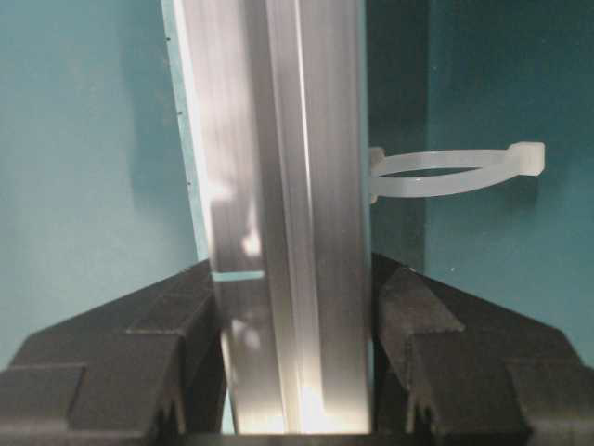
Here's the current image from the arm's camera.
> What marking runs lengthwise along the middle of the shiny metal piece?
A dark stripe runs lengthwise along its middle.
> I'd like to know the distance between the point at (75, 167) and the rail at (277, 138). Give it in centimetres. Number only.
8.2
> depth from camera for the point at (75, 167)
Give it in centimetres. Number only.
16.8
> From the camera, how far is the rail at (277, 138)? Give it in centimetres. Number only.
10.9
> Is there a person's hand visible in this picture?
No, there is no hand in view.
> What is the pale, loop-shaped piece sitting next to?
It is next to the right side of the long silvery metal piece.
